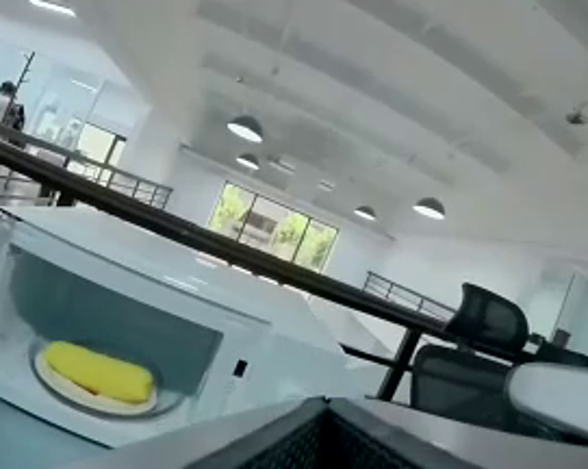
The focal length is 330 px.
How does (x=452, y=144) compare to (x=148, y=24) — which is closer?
(x=148, y=24)

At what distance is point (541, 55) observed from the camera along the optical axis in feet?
8.062

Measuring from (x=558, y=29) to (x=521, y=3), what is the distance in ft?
1.349

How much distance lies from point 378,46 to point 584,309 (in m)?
5.351

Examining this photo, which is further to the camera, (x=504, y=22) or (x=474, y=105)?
(x=474, y=105)

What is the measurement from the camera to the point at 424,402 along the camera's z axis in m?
0.789

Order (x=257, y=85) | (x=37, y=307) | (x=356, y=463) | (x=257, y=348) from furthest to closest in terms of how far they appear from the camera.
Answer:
(x=257, y=85), (x=37, y=307), (x=257, y=348), (x=356, y=463)

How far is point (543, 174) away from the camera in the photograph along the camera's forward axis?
4125 millimetres

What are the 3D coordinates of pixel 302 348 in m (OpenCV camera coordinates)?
(0.008, 0.126, 0.349)

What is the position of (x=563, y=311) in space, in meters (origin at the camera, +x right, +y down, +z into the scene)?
(4.422, 1.265, 4.295)

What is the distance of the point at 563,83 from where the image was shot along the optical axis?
2588mm

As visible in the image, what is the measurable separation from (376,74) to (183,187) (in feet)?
12.816

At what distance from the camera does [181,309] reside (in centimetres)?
35.5

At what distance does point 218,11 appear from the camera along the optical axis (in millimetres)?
4083

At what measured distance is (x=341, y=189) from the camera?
652.2 centimetres

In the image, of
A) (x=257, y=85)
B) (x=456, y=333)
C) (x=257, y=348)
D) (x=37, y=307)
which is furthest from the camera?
(x=257, y=85)

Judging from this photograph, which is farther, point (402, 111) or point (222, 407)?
point (402, 111)

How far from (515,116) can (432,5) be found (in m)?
1.828

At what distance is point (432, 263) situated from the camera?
6.201 m

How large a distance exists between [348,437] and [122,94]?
5.538 metres

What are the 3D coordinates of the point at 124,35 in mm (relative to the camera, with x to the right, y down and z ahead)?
(-1939, -2231, 3231)

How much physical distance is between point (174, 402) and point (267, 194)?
6.172 m

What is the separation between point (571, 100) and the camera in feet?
8.912
